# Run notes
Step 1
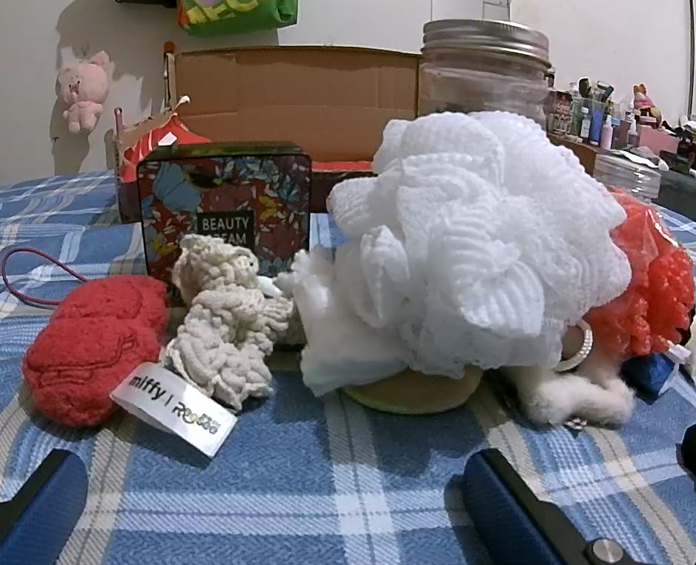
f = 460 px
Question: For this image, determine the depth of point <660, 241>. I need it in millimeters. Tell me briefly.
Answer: Around 133 millimetres.

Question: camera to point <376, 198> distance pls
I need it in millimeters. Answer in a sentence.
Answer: That's 130 millimetres.

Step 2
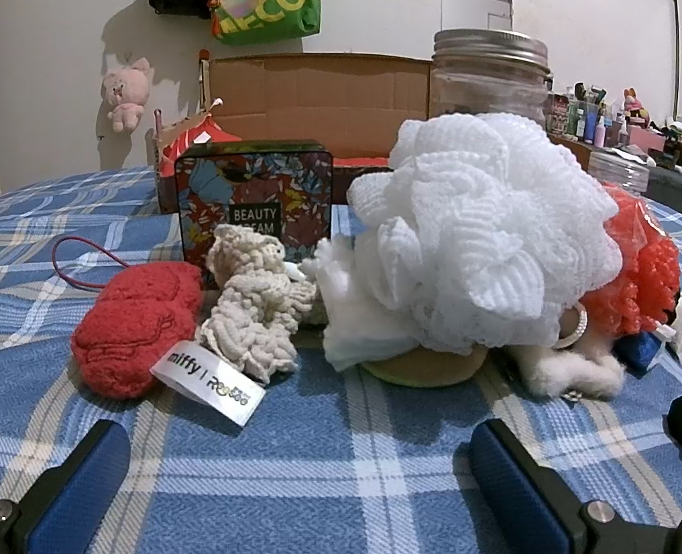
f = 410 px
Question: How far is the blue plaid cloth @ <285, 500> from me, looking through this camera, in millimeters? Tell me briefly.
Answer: Depth: 90 millimetres.

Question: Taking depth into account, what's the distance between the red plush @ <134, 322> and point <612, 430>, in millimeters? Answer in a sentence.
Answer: It comes to 162 millimetres.

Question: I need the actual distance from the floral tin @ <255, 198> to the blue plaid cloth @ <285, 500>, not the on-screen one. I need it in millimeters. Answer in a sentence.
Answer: The distance is about 123 millimetres.

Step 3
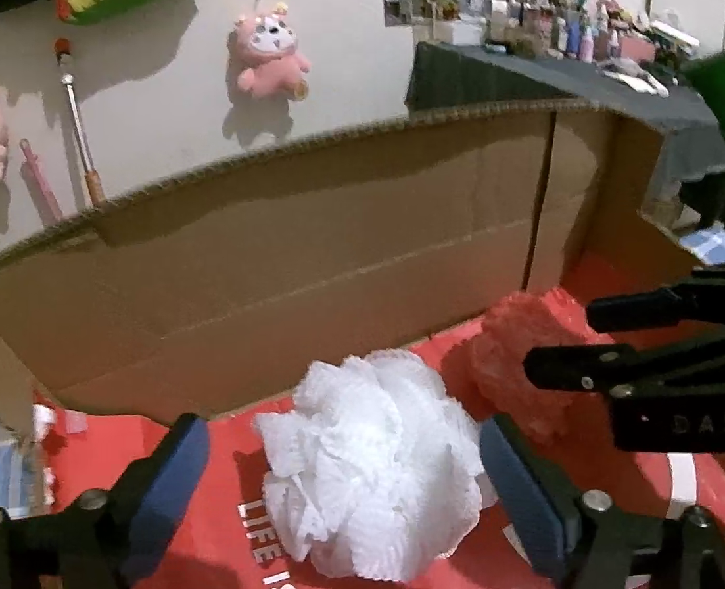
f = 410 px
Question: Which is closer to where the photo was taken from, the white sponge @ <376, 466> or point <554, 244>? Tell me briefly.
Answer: Closer: the white sponge @ <376, 466>

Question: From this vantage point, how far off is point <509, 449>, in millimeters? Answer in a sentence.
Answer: The depth is 90 millimetres.

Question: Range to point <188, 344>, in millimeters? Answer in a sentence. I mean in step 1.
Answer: It's roughly 120 millimetres from the lens.

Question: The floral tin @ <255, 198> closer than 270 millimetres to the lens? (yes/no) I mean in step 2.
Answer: yes

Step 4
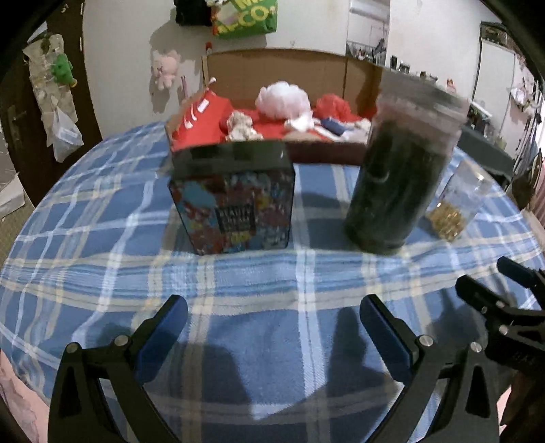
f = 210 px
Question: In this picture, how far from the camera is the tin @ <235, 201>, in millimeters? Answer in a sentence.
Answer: The tin @ <235, 201> sits about 112 millimetres away.

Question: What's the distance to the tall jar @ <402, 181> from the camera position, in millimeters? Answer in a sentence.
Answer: The depth is 101 millimetres.

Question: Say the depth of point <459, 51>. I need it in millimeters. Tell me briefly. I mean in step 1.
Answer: 160 millimetres or so.

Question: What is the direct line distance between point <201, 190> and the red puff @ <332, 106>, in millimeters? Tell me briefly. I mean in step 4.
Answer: Roughly 323 millimetres in a straight line.

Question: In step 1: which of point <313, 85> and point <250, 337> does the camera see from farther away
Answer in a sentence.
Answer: I'd go with point <313, 85>.

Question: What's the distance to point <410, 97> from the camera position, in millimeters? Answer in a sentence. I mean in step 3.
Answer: Its depth is about 1098 millimetres.

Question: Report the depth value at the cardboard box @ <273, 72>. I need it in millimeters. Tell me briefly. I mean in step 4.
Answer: Depth: 317 millimetres.

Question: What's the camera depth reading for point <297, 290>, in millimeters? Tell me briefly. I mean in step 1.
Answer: Roughly 145 millimetres from the viewpoint.

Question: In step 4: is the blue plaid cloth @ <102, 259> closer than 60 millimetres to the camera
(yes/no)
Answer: no

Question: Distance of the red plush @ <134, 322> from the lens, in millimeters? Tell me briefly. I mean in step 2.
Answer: About 114 millimetres from the camera.

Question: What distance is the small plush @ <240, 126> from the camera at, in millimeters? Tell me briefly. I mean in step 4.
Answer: 218 millimetres or so.

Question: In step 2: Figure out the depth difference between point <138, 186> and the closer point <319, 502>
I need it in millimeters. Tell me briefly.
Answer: 302 millimetres farther.

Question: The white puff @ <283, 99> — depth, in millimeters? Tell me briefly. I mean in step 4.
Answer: Roughly 269 millimetres from the viewpoint.

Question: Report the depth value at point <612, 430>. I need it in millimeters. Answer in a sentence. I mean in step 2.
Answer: That's 112 millimetres.

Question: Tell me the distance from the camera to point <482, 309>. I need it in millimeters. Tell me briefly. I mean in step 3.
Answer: Around 249 millimetres.

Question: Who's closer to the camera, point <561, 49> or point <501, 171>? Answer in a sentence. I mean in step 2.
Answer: Point <501, 171> is nearer the lens.

